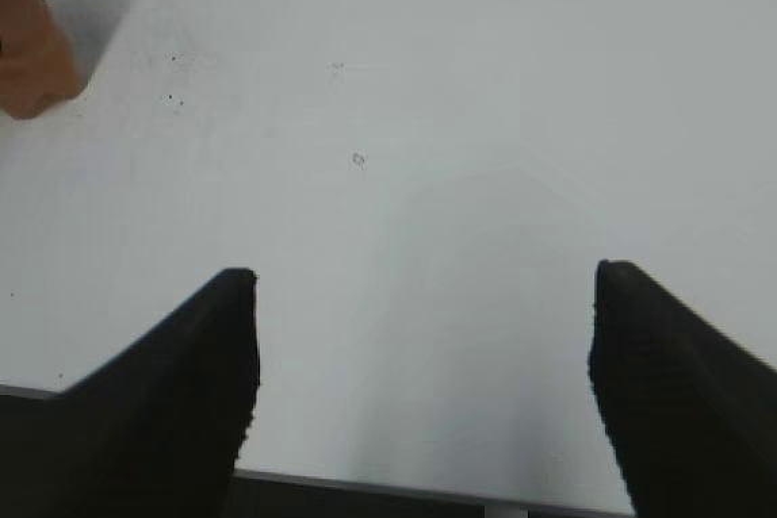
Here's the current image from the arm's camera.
[request] The bottle closer than 80 centimetres to the fingertips? Reply YES or NO.
[reply] YES.
